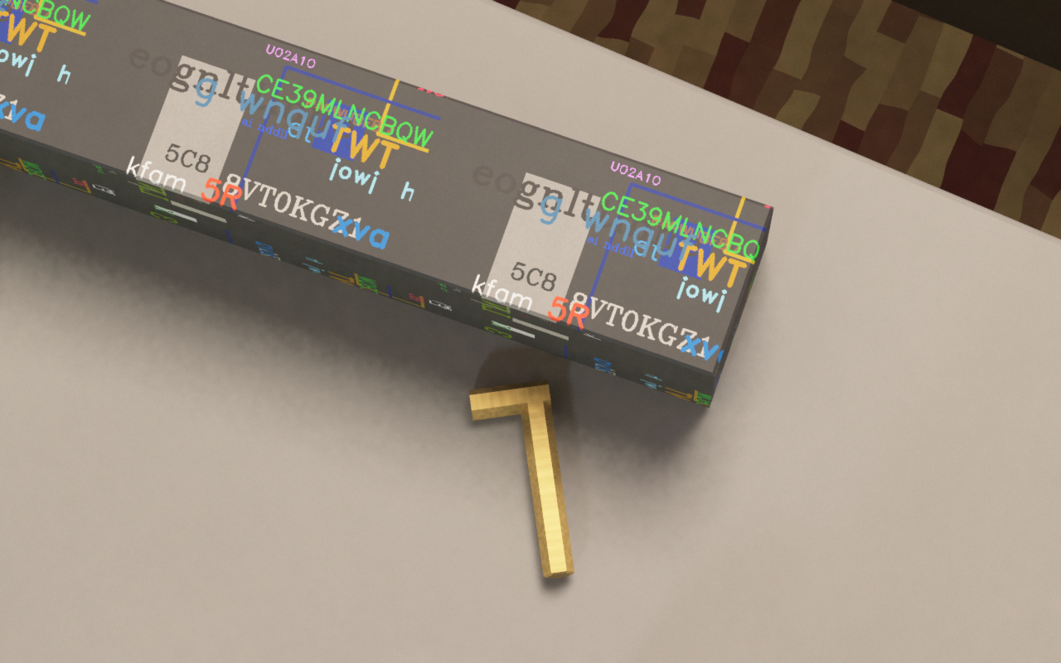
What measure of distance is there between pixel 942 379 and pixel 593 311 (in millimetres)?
94

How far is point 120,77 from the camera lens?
39.53 inches

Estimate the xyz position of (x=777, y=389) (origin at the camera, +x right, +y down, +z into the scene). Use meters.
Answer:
(0.060, 0.014, 1.028)

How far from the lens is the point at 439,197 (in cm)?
99.7

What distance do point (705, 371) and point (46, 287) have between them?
167 mm

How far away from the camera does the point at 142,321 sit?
3.390 ft

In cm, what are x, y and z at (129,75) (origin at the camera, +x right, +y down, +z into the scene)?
(-9.5, -6.1, 100.4)

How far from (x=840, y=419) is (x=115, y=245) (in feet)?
0.595

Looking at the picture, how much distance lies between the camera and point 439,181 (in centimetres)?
99.8

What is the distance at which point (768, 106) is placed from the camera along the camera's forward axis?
1.881 meters

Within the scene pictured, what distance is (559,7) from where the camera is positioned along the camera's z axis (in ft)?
6.205

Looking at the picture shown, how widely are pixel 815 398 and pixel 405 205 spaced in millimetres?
112

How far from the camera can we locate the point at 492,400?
3.352 feet

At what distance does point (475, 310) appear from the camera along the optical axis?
101.1 centimetres

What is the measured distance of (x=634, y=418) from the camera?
1027mm

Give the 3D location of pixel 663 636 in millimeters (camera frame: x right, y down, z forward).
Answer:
(32, 73, 1016)

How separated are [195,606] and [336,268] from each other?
88mm

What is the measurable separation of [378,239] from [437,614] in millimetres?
93
